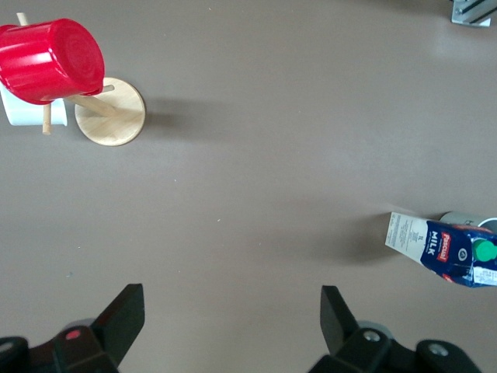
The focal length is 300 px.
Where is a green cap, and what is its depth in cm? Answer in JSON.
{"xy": [484, 249], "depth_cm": 42.6}
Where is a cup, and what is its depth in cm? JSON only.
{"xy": [23, 113], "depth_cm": 39.8}
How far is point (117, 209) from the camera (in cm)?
57.9
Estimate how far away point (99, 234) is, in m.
0.580
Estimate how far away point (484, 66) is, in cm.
61.1
